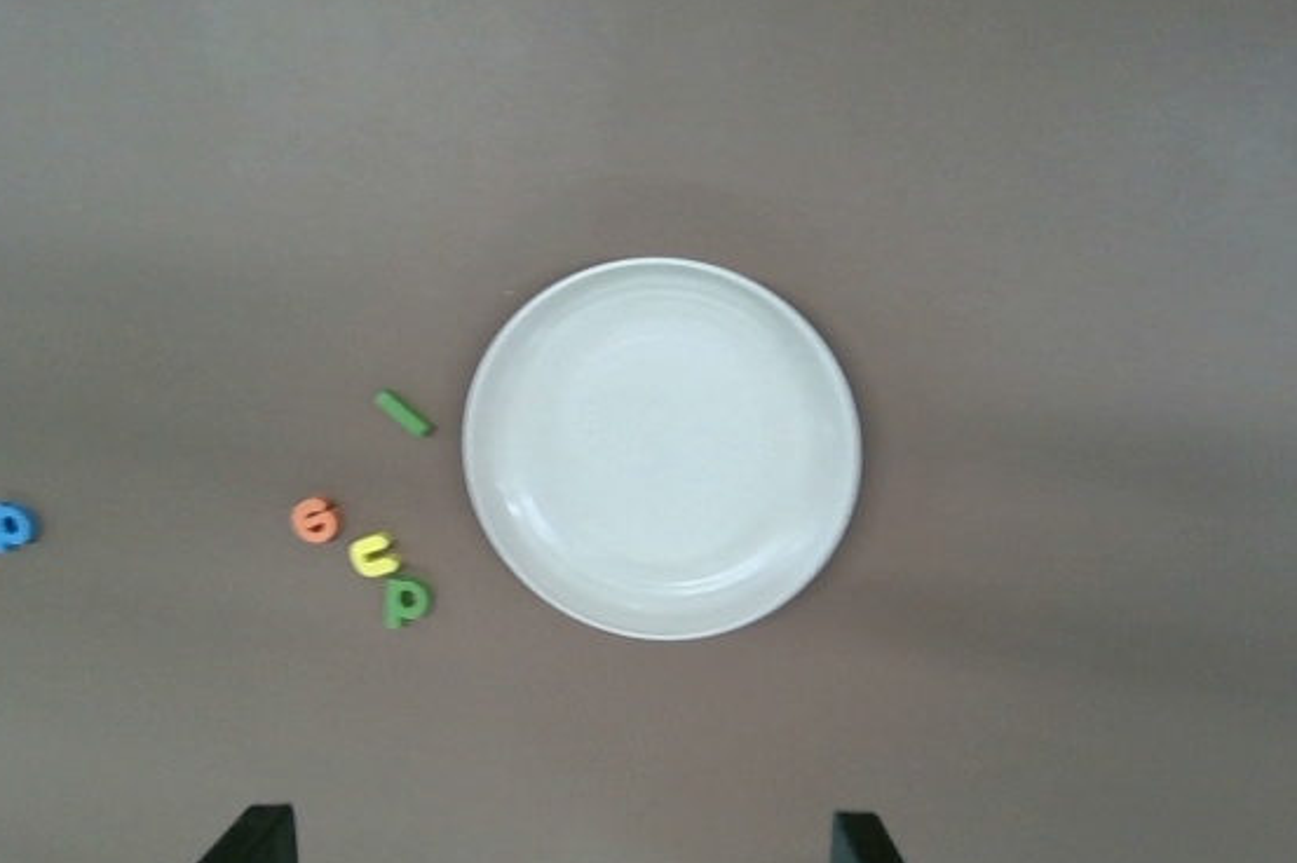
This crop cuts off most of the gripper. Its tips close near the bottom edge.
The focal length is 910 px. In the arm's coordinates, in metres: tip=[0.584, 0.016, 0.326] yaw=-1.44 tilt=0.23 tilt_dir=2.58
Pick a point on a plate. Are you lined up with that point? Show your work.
Plate: pixel (664, 427)
Spot straight below the gripper: (698, 436)
Offset right in the picture ≈ -0.017 m
Offset up in the picture ≈ 0.004 m
Picture right, in the arm's axes = (cos(yaw), sin(yaw)) = (cos(-1.44), sin(-1.44)) = (0.130, -0.991)
Picture up, in the arm's axes = (-sin(yaw), cos(yaw)) = (0.991, 0.130)
Move = offset right × picture right + offset up × picture up = -0.017 × (0.130, -0.991) + 0.004 × (0.991, 0.130) = (0.002, 0.017) m
Target = tip + move = (0.584, 0.016) + (0.002, 0.017) = (0.586, 0.033) m
Length of the move = √(0.002² + 0.017²) = 0.017 m
Lined up (within 0.02 m)? 0.017 < 0.02, so yes
